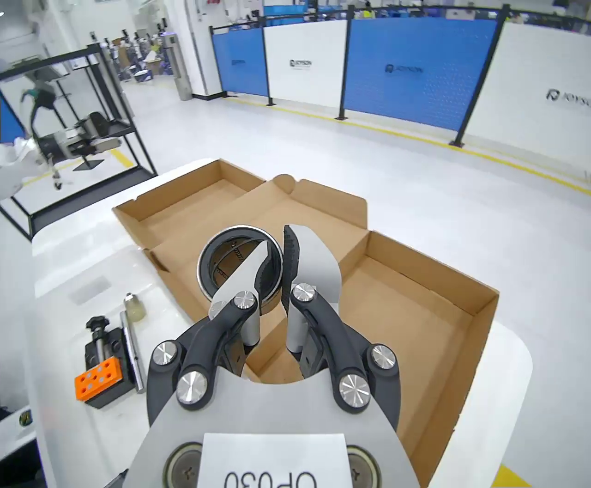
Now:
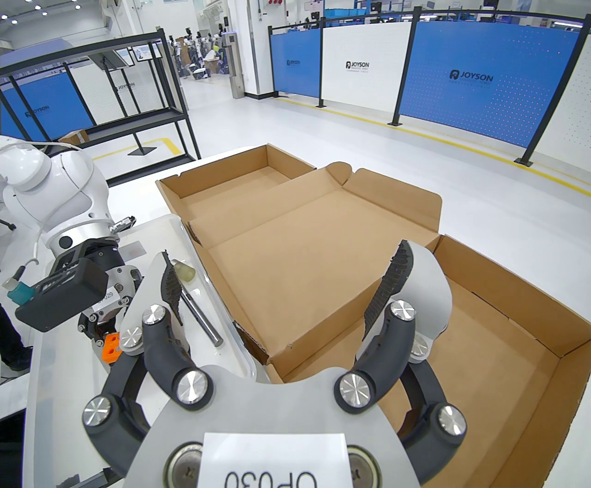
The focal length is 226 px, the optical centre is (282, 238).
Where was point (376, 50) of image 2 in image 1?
[318, 48]
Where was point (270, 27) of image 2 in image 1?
[211, 27]
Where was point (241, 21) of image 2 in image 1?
[180, 21]
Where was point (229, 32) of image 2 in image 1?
[169, 33]
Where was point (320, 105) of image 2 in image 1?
[270, 103]
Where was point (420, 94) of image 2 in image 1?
[362, 89]
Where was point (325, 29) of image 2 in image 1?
[266, 29]
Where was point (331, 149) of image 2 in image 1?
[284, 147]
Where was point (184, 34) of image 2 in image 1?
[121, 36]
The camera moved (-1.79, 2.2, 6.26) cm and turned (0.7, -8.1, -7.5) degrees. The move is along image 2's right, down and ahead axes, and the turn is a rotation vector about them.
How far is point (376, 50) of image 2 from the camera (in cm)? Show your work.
Match in image 1: (318, 48)
Lens distortion: too large to triangulate
Depth by eye ~ 261.5 cm
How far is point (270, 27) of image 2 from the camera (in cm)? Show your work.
Match in image 1: (211, 27)
Lens distortion: too large to triangulate
Depth by eye ~ 380.4 cm
